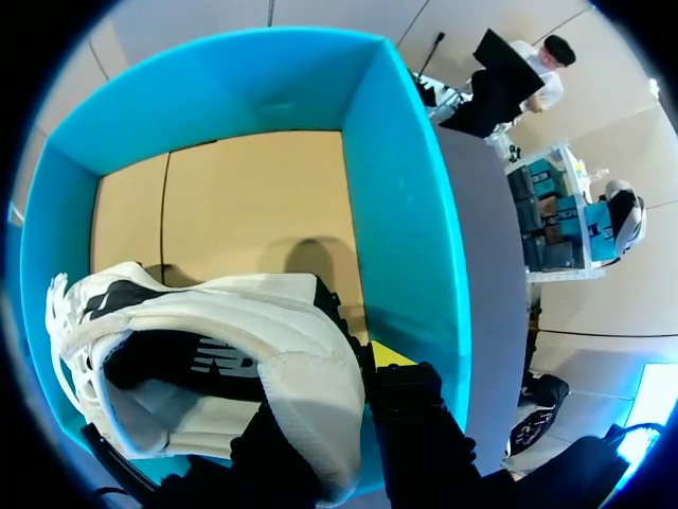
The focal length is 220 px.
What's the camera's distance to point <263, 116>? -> 17.7cm.
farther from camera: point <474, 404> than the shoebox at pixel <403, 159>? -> Yes.
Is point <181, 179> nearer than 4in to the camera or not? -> No.
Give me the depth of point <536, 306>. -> 137.7cm.
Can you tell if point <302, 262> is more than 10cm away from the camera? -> Yes.
